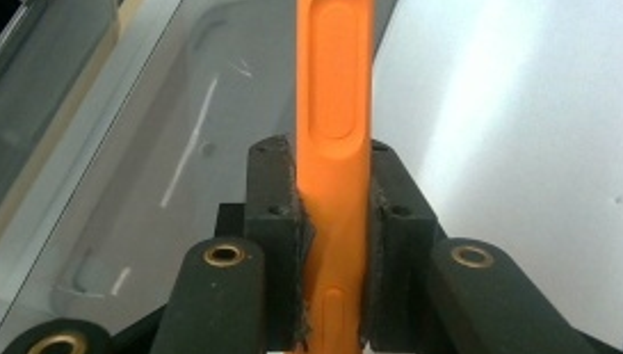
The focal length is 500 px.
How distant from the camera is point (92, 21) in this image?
0.309m

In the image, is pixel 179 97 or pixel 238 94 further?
pixel 179 97

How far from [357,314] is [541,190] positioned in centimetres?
10.4

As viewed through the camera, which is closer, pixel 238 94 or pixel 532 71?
pixel 532 71

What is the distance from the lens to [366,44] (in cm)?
8.2

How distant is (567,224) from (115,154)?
0.266 m

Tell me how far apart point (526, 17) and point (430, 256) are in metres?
0.159

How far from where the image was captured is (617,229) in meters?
0.151

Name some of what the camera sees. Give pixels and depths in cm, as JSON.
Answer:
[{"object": "box", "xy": [76, 158], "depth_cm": 34.6}]

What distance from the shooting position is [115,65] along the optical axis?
35.1 centimetres

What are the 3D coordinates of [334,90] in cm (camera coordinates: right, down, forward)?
(0.4, -1.5, 8.3)

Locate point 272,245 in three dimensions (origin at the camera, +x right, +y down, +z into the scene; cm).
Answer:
(-0.6, 1.1, 7.9)

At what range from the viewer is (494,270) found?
0.073 metres

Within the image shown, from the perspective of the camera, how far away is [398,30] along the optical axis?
0.234m

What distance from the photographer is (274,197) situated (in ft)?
0.279

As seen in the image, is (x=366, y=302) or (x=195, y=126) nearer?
(x=366, y=302)

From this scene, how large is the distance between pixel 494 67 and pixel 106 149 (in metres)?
0.252

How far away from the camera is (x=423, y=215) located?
82 mm
